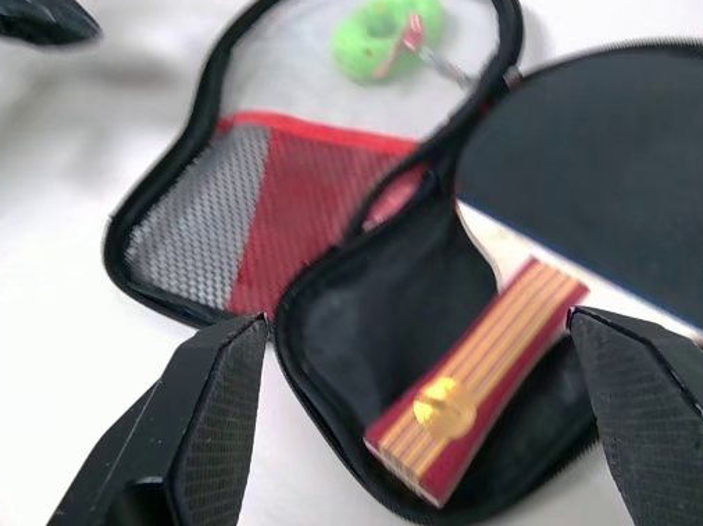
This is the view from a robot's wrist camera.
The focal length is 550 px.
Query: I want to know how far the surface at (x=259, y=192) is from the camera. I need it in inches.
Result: 10.9 inches
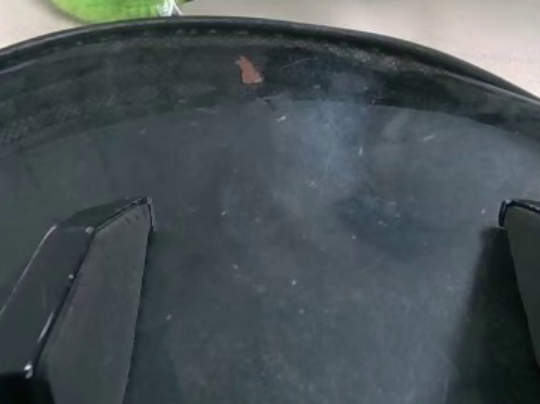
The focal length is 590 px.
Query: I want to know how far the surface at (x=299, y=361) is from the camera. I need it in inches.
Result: 3.8 inches
